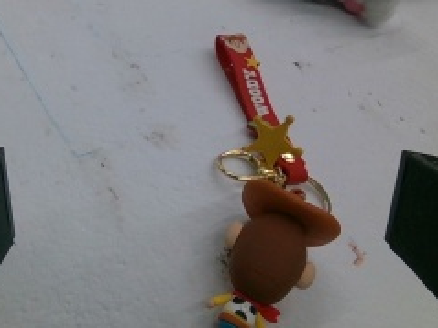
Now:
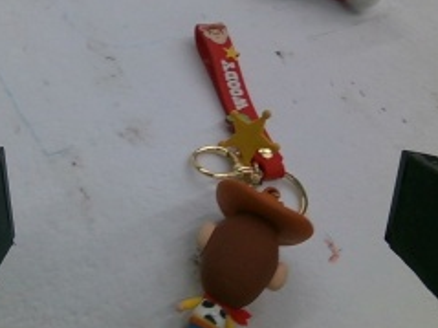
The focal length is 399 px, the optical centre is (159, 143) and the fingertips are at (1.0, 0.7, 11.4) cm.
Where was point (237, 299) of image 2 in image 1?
[267, 295]
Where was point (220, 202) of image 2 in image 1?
[246, 203]
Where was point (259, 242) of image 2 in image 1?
[288, 240]
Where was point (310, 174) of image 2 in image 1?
[332, 180]
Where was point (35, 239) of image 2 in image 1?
[67, 235]
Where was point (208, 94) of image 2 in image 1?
[230, 101]
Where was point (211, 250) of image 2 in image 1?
[240, 247]
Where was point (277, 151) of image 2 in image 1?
[300, 156]
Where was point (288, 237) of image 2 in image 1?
[316, 236]
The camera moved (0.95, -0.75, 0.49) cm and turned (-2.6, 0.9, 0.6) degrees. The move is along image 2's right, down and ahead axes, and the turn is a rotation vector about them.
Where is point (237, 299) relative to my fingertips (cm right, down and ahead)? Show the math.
Match in image 1: (267, 295)
Lens distortion: small
Corrected for the turn = (267, 295) rotated by (2.6, -0.9, -0.6) degrees = (260, 273)
Parallax in y = 273 - 299 = -26 px
Pixels from centre = 273 - 143 = 130 px
Depth = (focal length * move down - pixels from centre * move ahead) / parallax = (399 * (-0.75) - 130 * 0.49) / (-26) = (-299.25 - 63.7) / (-26) = -362.95 / (-26) = 14.0 cm
Right of the camera = (x - centre x) * depth / focal length = (237 - 159) * 14.0 / 399 = 2.7 cm
Down from the camera = (y - centre y) * depth / focal length = (299 - 143) * 14.0 / 399 = 5.5 cm
From the fingertips = (right, down, depth) - fingertips = (2.7, 5.5, 14.0) - (1.0, 0.7, 11.4) = (1.7, 4.8, 2.6) cm
Between the fingers? no
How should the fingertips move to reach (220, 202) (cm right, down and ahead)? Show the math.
Match in image 1: (246, 203)
Lens distortion: small
Corrected for the turn = (246, 203) rotated by (2.6, -0.9, -0.6) degrees = (240, 184)
Parallax in x = 240 - 220 = 20 px
Pixels from centre = 240 - 159 = 81 px
Depth = (focal length * move right - pixels from centre * move ahead) / parallax = (399 * 0.95 - 81 * 0.49) / 20 = (379.05 - 39.69) / 20 = 339.36 / 20 = 17.0 cm
Right of the camera = (x - centre x) * depth / focal length = (220 - 159) * 17.0 / 399 = 2.6 cm
Down from the camera = (y - centre y) * depth / focal length = (202 - 143) * 17.0 / 399 = 2.5 cm
From the fingertips = (right, down, depth) - fingertips = (2.6, 2.5, 17.0) - (1.0, 0.7, 11.4) = (1.6, 1.8, 5.6) cm
Between the fingers? no
